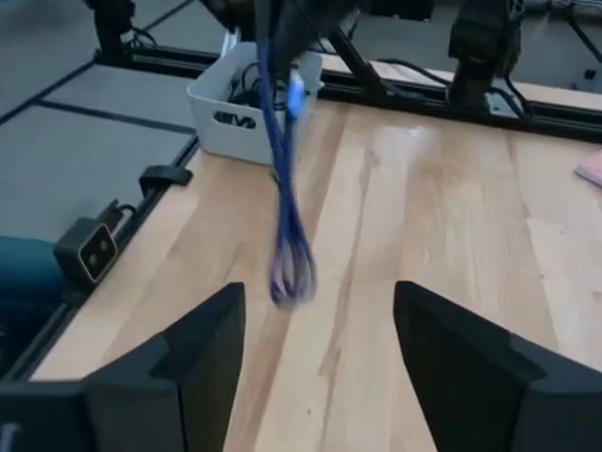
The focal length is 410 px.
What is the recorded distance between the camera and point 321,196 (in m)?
0.49

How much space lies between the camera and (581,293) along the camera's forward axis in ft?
1.35

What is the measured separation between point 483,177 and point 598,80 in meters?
2.75

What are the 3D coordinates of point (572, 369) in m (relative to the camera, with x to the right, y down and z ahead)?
(0.041, 0.022, 0.063)

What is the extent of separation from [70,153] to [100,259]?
1.76 meters

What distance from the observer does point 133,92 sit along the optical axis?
2.30 m

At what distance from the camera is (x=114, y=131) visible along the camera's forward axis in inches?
78.61

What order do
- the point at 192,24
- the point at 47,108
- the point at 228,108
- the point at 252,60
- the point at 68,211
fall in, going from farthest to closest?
the point at 192,24 > the point at 47,108 > the point at 68,211 > the point at 252,60 > the point at 228,108

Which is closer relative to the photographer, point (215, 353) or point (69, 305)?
point (215, 353)

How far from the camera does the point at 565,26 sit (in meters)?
3.67

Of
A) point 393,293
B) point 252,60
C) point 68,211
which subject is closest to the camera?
point 393,293

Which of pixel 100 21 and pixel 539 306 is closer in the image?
pixel 539 306

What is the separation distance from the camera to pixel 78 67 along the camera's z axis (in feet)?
8.16

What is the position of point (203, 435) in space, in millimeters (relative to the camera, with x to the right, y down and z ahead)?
(-17, 36, 69)

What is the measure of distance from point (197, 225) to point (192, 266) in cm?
5.9

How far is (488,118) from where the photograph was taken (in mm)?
630

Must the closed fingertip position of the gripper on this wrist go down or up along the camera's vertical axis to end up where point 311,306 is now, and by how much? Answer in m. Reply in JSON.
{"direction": "down", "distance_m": 0.055}

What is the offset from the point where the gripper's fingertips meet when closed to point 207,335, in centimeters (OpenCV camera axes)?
(-2.1, 0.1, -3.8)

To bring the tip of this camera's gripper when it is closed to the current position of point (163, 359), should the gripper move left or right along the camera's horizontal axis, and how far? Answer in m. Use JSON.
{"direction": "left", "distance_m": 0.026}

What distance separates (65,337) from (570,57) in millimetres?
3865

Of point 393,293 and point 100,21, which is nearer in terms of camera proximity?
point 393,293

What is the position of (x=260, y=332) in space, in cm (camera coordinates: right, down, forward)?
(-3.6, 9.2, 35.0)

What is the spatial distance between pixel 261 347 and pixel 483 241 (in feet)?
0.89

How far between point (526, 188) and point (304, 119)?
0.30 meters

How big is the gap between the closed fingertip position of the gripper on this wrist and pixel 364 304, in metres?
0.28

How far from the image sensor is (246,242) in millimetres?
425

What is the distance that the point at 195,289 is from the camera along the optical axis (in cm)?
37.7
